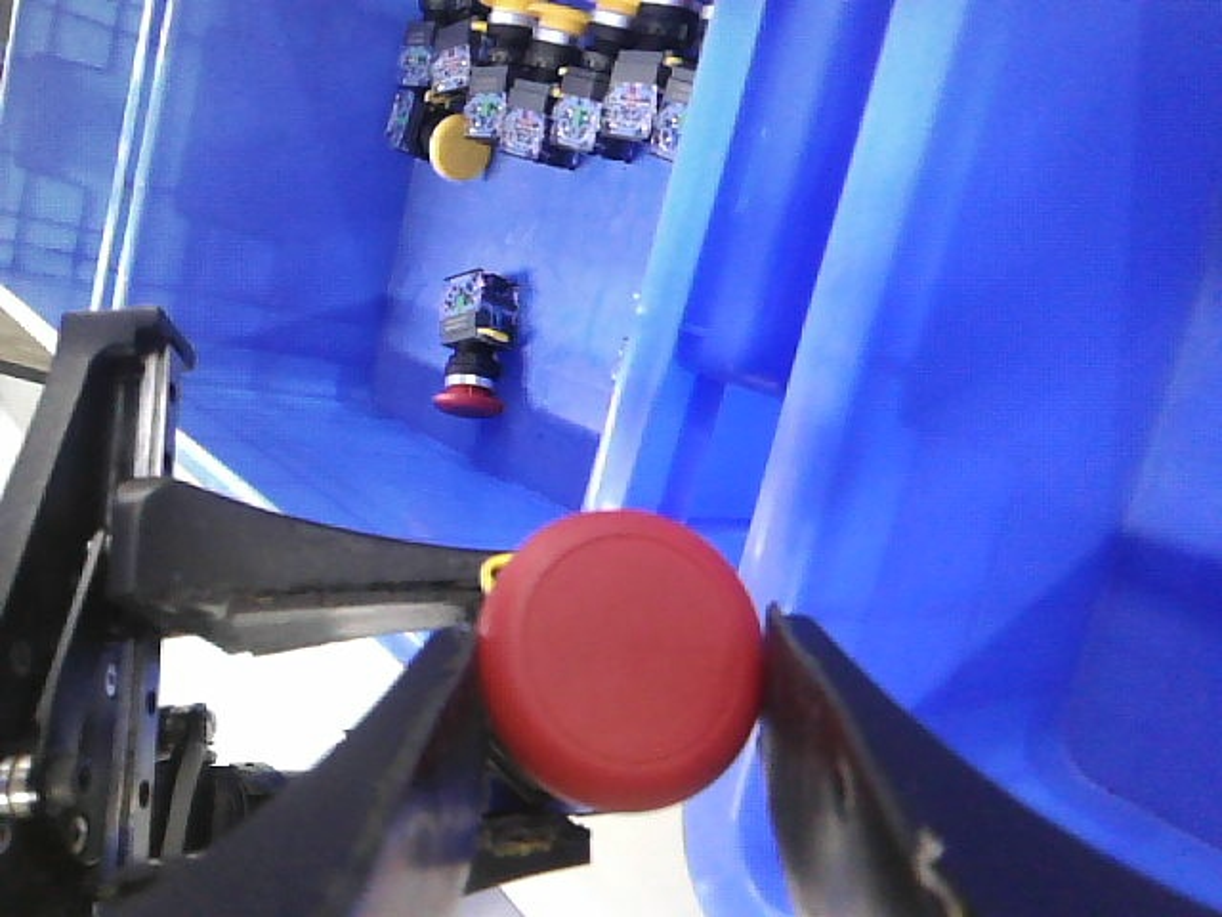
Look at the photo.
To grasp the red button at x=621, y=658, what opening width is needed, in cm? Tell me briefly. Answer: Width-wise, the red button at x=621, y=658 comes in at 3.2 cm.
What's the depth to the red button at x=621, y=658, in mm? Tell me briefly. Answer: The red button at x=621, y=658 sits 105 mm from the camera.
